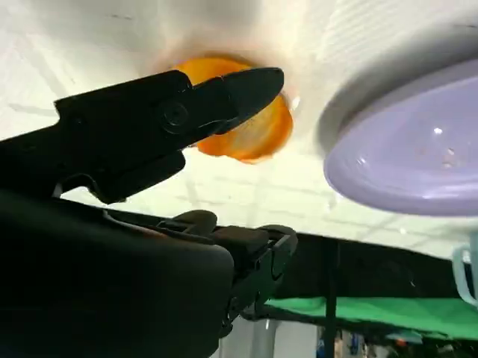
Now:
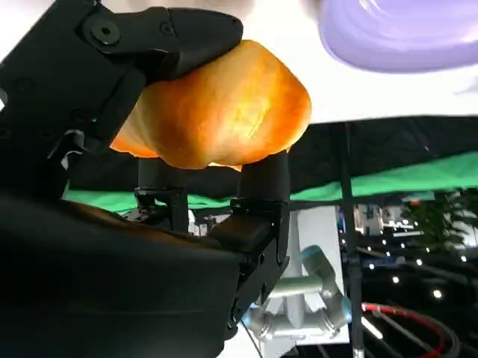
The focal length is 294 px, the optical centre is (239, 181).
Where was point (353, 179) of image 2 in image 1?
[339, 298]
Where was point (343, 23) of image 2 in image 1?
[340, 165]
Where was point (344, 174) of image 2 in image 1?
[331, 288]
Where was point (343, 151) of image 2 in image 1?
[333, 268]
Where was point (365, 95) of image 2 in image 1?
[355, 219]
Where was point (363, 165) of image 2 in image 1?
[349, 286]
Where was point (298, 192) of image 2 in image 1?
[282, 299]
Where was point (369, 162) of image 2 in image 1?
[355, 285]
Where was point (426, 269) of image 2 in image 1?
out of view
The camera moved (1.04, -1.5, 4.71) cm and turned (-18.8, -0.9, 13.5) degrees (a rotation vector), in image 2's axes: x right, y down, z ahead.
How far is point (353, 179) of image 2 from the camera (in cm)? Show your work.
Match in image 1: (339, 298)
Lens distortion: small
Corrected for the turn = (339, 298) rotated by (18.8, 0.9, -13.5) degrees = (351, 172)
Parallax in y = 172 - 179 = -7 px, too small to triangulate
Depth ≈ 74.4 cm
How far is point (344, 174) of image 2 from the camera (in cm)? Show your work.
Match in image 1: (331, 288)
Lens distortion: small
Corrected for the turn = (331, 288) rotated by (18.8, 0.9, -13.5) degrees = (342, 165)
Parallax in y = 165 - 174 = -9 px, too small to triangulate
Depth ≈ 72.7 cm
